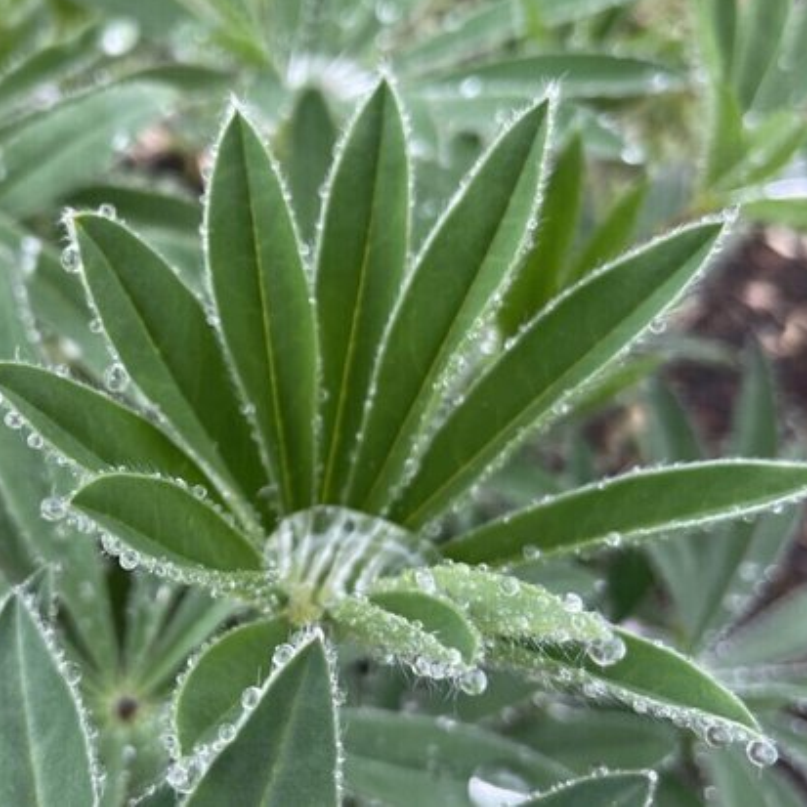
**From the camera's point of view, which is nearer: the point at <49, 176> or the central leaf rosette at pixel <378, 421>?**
central leaf rosette at pixel <378, 421>

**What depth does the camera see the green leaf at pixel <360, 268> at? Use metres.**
0.229

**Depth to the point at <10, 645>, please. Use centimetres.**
19.9

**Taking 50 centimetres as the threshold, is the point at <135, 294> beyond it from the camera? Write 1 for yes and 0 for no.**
0

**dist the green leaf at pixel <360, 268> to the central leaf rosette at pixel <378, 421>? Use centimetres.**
1.9

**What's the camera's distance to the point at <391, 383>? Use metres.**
0.223

